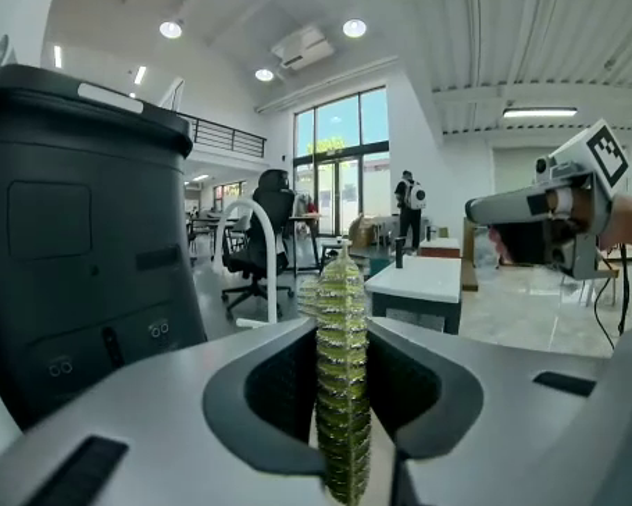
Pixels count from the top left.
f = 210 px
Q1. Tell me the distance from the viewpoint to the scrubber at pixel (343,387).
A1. 0.09 meters

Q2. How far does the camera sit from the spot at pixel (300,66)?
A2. 4.24 meters

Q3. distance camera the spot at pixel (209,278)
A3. 2.60 meters

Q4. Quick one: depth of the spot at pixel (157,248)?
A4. 0.41 meters

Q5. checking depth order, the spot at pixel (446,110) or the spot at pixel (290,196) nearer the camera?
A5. the spot at pixel (290,196)

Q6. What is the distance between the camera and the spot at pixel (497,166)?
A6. 3.13 meters

